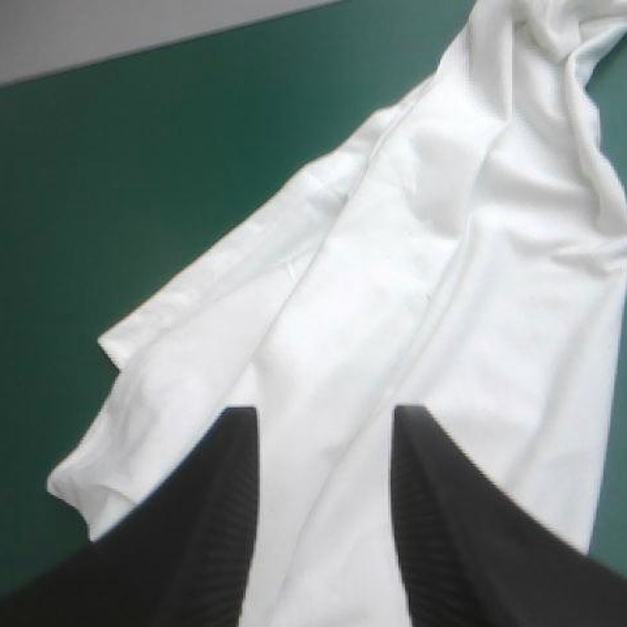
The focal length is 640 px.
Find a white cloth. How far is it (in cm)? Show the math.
Pixel: (439, 267)
Endpoints: (176, 275), (619, 337)
Apparent size = sqrt((619 - 176)^2 + (337 - 275)^2) = 447 px
True size ≈ 25.1 cm
Depth = focal length * true size / apparent size = 640 * 25.1 / 447 = 35.9 cm
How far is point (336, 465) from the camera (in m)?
0.320
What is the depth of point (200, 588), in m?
0.071
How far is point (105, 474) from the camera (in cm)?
32.8
